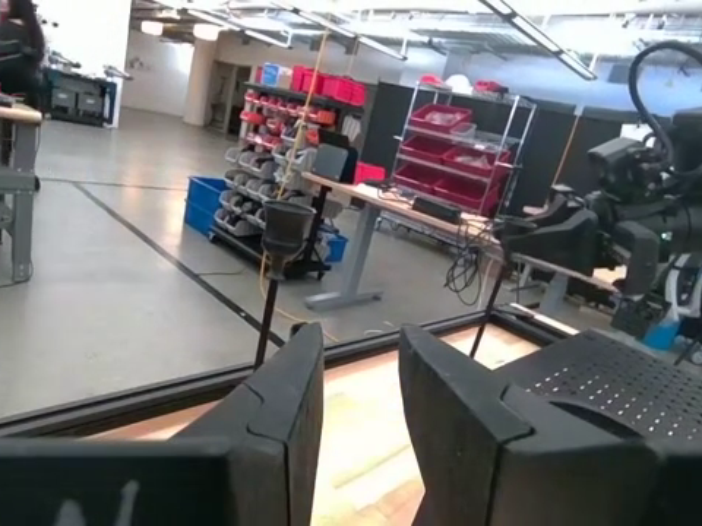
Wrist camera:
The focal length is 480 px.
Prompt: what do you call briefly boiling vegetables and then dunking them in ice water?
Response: blanching

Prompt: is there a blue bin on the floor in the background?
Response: yes, there is

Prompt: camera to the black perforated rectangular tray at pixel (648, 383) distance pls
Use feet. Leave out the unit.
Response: 1.1

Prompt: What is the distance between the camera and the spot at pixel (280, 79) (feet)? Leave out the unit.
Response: 10.7

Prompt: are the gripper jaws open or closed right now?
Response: open

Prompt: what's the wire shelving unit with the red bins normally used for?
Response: It's used for storing bins of parts and supplies.

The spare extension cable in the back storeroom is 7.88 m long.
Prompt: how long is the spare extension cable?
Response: The spare extension cable is 7.88 m long.

